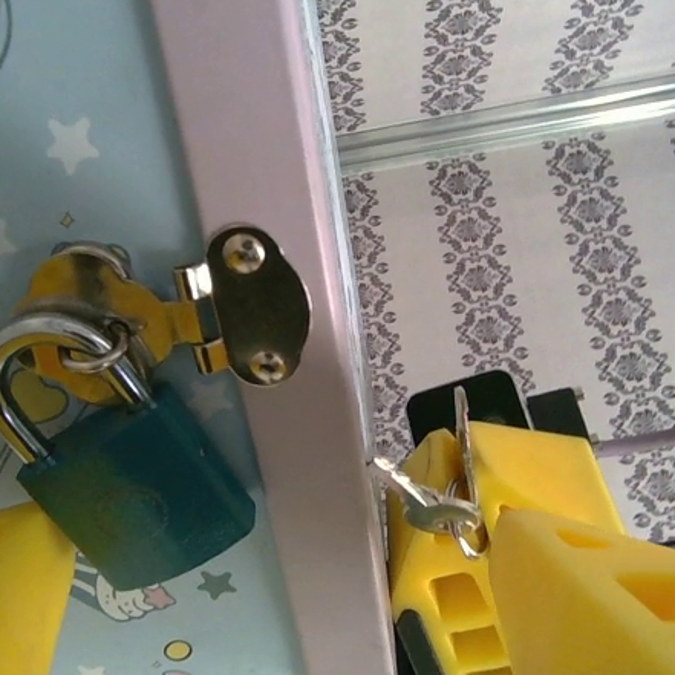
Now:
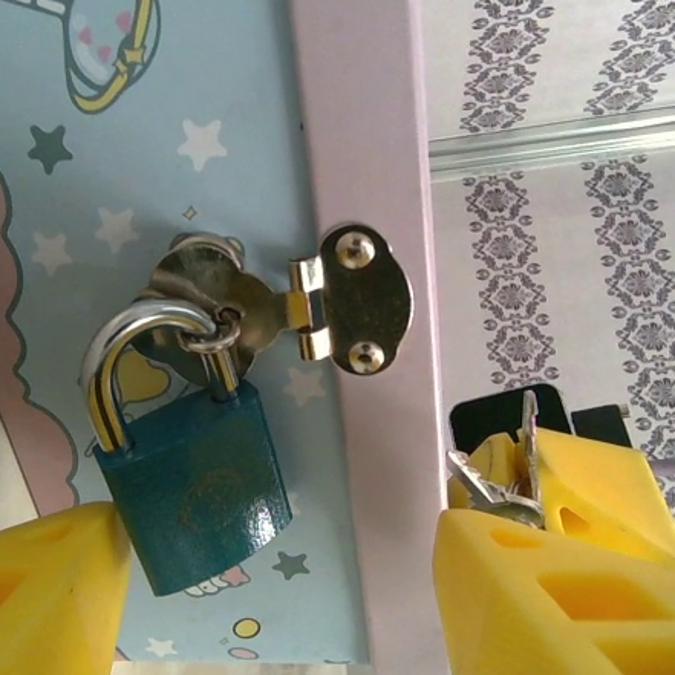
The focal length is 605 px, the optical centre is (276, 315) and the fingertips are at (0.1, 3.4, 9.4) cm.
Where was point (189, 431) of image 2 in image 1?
[107, 439]
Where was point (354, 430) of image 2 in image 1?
[267, 442]
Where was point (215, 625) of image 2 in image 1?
[144, 649]
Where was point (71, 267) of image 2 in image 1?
out of view
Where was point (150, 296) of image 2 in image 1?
[34, 310]
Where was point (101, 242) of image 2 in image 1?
out of view
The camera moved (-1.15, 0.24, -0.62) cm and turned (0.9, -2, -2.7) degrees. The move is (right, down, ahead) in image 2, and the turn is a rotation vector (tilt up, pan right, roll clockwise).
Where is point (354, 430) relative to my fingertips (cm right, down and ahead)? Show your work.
Match in image 1: (267, 442)
Lens distortion: small
With the camera's turn undone = (267, 442) rotated by (-0.9, 2, 2.7) degrees = (282, 452)
Shift in x = 282 - 354 = -72 px
Pixels from centre = 282 - 276 = 6 px
Depth = (focal length * move right - pixels from centre * move ahead) / shift = (605 * (-1.15) - 6 * (-0.62)) / (-72) = (-695.75 - (-3.72)) / (-72) = -692.03 / (-72) = 9.6 cm
Right of the camera = (x - centre x) * depth / focal length = (354 - 276) * 9.6 / 605 = 1.2 cm
Down from the camera = (y - centre y) * depth / focal length = (430 - 315) * 9.6 / 605 = 1.8 cm
From the fingertips = (right, down, depth) - fingertips = (1.2, 1.8, 9.6) - (0.1, 3.4, 9.4) = (1.1, -1.6, 0.2) cm
Would closing now pinch that exact spot? maybe
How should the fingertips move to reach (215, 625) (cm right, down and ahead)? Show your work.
Match in image 1: (144, 649)
Lens distortion: small
With the camera's turn undone = (144, 649) rotated by (-0.9, 2, 2.7) degrees = (149, 653)
Shift in x = 149 - 215 = -66 px
Pixels from centre = 149 - 276 = -127 px
Depth = (focal length * move right - pixels from centre * move ahead) / shift = (605 * (-1.15) - (-127) * (-0.62)) / (-66) = (-695.75 - 78.74) / (-66) = -774.49 / (-66) = 11.7 cm
Right of the camera = (x - centre x) * depth / focal length = (215 - 276) * 11.7 / 605 = -1.2 cm
Down from the camera = (y - centre y) * depth / focal length = (625 - 315) * 11.7 / 605 = 6.0 cm
From the fingertips = (right, down, depth) - fingertips = (-1.2, 6.0, 11.7) - (0.1, 3.4, 9.4) = (-1.3, 2.6, 2.3) cm
Would closing now pinch that exact spot? no
